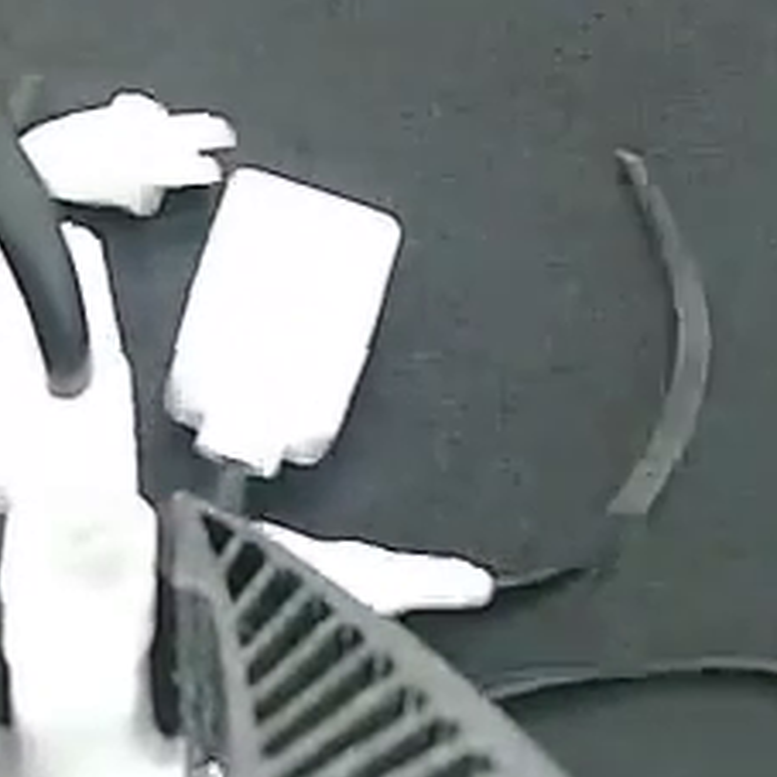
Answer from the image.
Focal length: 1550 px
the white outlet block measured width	3.5 centimetres
